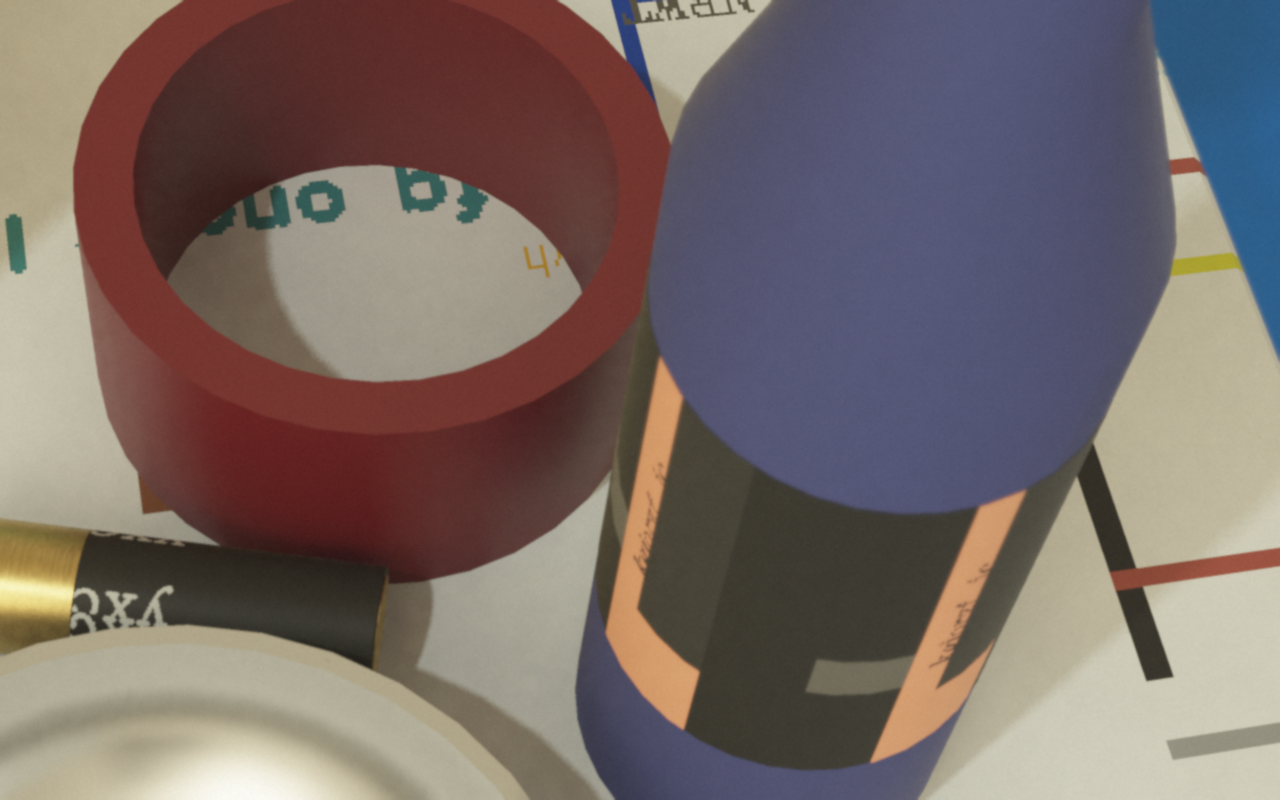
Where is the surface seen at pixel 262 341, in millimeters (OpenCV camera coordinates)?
(-65, -10, 445)

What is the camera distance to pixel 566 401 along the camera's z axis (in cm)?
39.5

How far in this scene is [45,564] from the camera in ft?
1.30

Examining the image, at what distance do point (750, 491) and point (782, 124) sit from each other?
0.05 metres

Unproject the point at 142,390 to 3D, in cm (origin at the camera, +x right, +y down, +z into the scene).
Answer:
(-7.7, -0.1, 39.9)

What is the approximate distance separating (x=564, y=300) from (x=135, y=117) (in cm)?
8.6

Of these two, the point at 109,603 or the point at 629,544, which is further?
the point at 109,603

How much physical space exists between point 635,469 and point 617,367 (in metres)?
0.07

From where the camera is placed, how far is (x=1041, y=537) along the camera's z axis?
0.33m

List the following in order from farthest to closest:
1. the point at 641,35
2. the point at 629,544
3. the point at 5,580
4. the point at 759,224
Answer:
the point at 641,35 → the point at 5,580 → the point at 629,544 → the point at 759,224

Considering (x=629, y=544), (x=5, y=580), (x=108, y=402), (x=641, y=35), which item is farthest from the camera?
(x=641, y=35)

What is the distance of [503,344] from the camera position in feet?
1.47

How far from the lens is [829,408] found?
0.951 feet

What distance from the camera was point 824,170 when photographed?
273 mm

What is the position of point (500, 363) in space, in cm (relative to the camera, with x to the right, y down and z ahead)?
(-2.1, -0.5, 39.0)

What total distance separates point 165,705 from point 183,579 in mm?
21

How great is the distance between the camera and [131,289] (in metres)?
0.39

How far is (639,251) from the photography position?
0.40 meters

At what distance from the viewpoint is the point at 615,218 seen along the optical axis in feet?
1.36

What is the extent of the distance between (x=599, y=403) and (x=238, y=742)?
76mm

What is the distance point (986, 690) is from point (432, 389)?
0.351ft

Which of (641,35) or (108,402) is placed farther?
(641,35)

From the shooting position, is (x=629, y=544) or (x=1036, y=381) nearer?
(x=1036, y=381)
